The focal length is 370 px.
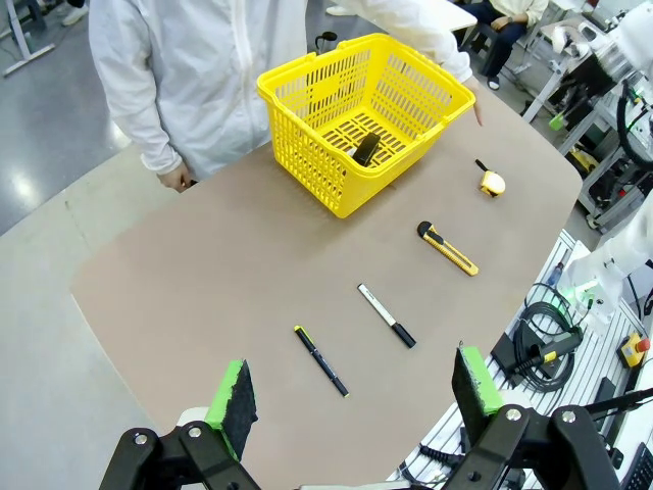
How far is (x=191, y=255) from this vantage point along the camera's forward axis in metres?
0.593

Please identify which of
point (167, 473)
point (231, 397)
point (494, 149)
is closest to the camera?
point (167, 473)

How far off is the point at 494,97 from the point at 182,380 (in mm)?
1097

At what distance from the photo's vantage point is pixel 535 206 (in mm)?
797

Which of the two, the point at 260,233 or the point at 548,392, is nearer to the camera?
the point at 260,233

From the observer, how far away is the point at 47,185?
5.115 ft

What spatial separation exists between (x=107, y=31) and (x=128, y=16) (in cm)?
4.4

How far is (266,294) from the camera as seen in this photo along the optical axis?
23.16 inches

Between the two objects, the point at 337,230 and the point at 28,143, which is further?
the point at 28,143

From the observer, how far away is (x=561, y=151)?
1.999m

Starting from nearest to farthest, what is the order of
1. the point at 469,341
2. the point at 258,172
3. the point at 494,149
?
1. the point at 469,341
2. the point at 258,172
3. the point at 494,149

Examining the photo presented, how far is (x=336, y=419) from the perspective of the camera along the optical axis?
20.34 inches

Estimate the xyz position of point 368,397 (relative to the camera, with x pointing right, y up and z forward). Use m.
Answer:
(0.067, -0.229, 0.540)

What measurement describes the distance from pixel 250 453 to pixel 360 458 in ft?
0.537

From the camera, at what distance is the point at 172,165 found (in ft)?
2.324

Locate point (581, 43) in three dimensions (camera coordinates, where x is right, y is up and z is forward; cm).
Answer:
(43.7, 35.3, 45.1)

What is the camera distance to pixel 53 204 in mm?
1515

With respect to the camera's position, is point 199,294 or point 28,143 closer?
point 199,294

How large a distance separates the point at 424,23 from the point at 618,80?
384mm

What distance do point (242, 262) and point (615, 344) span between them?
1.057 meters

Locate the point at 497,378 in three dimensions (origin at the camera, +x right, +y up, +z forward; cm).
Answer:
(38.5, -28.8, 73.4)

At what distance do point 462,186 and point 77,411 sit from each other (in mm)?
1537

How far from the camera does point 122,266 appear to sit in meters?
0.561
